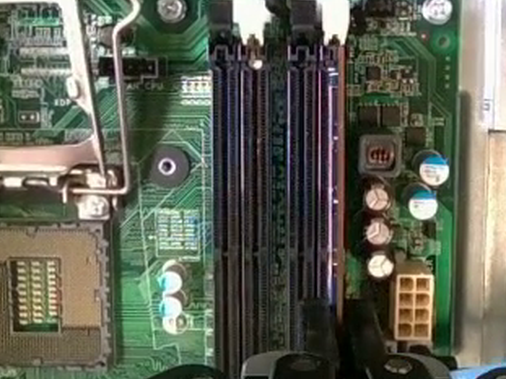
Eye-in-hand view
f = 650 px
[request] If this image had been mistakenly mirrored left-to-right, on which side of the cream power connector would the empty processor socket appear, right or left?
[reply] Right
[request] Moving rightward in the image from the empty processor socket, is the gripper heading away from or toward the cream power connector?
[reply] Toward
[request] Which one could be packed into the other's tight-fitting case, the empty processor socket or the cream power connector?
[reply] The cream power connector
